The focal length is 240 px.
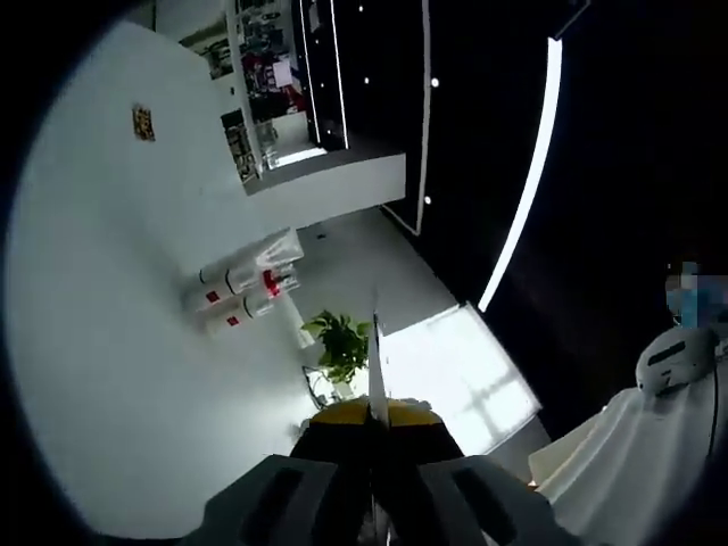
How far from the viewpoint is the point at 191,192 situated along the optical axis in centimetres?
34.1

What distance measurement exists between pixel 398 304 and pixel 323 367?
6.531 feet

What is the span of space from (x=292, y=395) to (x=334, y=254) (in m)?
2.846

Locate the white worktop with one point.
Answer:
(101, 374)

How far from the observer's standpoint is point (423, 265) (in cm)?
333.3

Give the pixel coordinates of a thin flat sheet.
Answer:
(374, 371)

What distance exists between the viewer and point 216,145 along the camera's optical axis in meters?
0.562

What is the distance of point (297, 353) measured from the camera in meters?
1.005

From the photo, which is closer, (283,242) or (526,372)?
(283,242)

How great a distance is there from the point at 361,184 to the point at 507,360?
9.212ft

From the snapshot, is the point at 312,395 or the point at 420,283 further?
the point at 420,283

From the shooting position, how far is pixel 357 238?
3564 mm

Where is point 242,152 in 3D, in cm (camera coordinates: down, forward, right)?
(-210.2, 288.9, -205.7)

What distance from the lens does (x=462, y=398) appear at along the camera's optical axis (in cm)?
227.2

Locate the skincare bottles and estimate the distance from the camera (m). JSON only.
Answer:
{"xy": [239, 289], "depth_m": 0.274}

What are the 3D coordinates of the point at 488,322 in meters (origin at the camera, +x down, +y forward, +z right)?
(0.424, 2.714, 1.398)

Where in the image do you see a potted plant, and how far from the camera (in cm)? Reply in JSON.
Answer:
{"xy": [338, 342], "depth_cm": 110.1}

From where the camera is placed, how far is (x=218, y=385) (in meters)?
0.266

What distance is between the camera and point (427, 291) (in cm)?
307.1

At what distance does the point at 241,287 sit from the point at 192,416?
0.571 feet

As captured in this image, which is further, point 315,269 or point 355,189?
point 315,269
